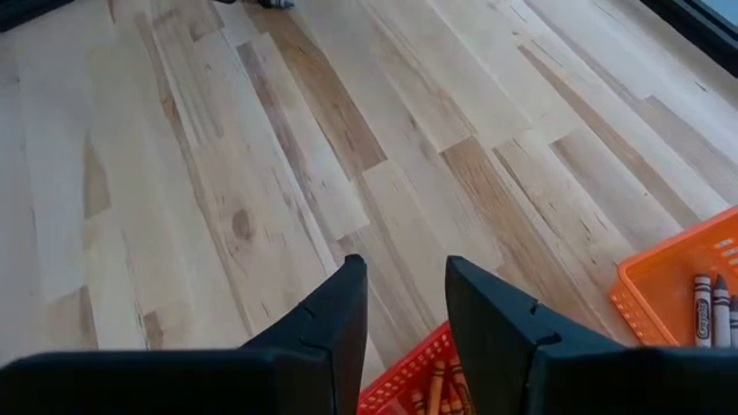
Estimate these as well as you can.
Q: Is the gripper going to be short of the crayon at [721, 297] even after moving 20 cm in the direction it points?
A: no
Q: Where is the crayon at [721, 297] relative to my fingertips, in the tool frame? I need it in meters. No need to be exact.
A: You'd move 0.24 m right, 0.10 m down and 0.13 m forward.
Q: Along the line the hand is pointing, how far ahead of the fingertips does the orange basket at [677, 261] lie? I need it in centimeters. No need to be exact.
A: The orange basket at [677, 261]: 16 cm.
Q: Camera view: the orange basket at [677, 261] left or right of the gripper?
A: right
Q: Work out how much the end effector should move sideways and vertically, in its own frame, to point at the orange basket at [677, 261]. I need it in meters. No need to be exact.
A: Shift 0.22 m right and 0.09 m down.
